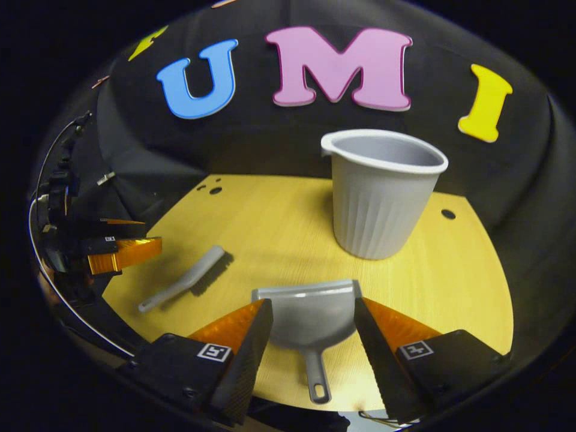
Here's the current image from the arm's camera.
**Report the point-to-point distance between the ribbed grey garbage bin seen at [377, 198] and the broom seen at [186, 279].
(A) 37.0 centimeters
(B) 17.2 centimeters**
(A) 37.0 centimeters

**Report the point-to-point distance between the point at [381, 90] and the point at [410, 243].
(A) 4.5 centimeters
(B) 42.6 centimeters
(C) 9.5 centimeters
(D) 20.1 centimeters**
(B) 42.6 centimeters

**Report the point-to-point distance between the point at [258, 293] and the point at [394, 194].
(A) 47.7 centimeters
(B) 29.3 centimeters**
(B) 29.3 centimeters

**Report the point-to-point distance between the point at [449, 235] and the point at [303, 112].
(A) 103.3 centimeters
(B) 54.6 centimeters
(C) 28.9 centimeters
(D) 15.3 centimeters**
(B) 54.6 centimeters

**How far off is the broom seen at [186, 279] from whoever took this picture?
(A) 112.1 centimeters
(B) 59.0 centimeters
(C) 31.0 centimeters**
(C) 31.0 centimeters

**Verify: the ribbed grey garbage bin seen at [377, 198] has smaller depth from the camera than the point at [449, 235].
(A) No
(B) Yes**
(B) Yes

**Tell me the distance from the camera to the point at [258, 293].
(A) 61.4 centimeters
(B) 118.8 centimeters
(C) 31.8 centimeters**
(C) 31.8 centimeters

